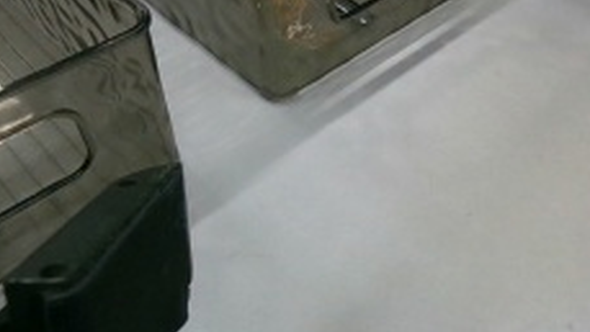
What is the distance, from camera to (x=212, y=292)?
0.674ft

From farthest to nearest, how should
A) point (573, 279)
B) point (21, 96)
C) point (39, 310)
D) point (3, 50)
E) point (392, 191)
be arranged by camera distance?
point (3, 50), point (392, 191), point (573, 279), point (21, 96), point (39, 310)

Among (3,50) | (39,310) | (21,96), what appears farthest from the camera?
(3,50)

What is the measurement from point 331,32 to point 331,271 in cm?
11.3

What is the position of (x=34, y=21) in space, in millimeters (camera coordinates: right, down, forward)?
(-133, -75, 303)

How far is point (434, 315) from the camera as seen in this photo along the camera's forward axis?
0.197 meters

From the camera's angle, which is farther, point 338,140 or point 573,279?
point 338,140

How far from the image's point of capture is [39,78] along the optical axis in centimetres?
17.0

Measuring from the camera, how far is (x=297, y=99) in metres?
0.268

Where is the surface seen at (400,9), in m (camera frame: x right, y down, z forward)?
(0.056, -0.083, 0.288)

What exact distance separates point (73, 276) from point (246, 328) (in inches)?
5.43

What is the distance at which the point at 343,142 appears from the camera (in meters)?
0.250

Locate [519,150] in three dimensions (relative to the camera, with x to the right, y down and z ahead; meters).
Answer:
(0.102, -0.007, 0.245)

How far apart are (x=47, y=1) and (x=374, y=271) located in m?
0.189

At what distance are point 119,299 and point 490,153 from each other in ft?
0.672

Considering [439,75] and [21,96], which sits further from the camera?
[439,75]

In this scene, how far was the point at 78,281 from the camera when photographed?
0.066 m

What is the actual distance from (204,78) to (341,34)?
0.230ft

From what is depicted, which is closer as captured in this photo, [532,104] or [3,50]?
[532,104]

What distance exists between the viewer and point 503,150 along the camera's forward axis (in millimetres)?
245

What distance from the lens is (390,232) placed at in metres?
0.219

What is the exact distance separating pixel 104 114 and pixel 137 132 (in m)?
0.018

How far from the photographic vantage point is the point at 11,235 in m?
0.198
